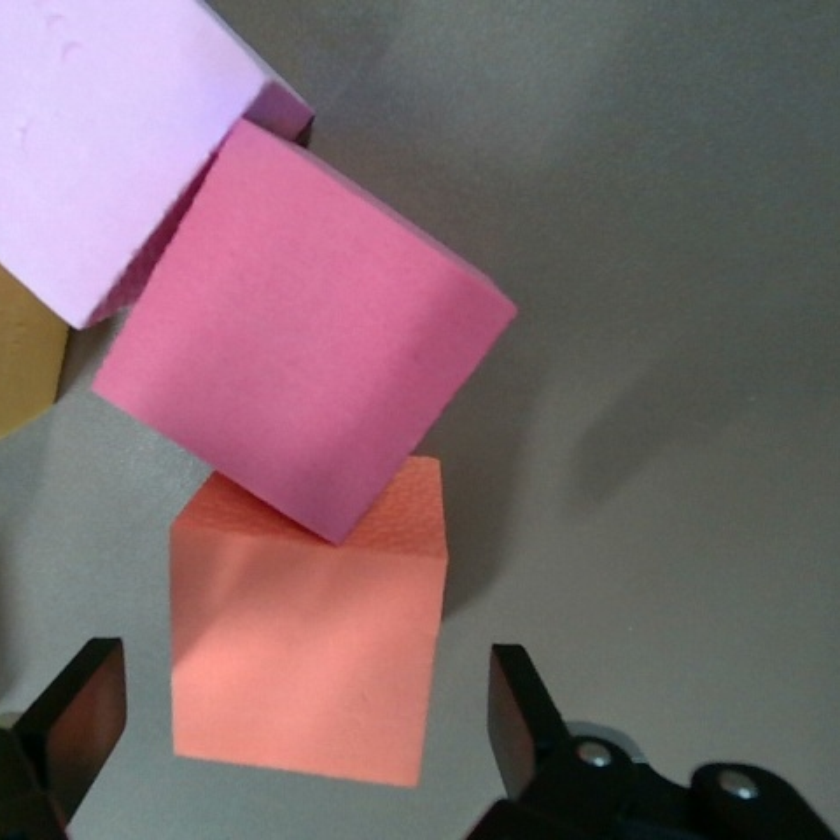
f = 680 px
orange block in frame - true
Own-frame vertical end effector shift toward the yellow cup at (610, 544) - no yellow cup in view
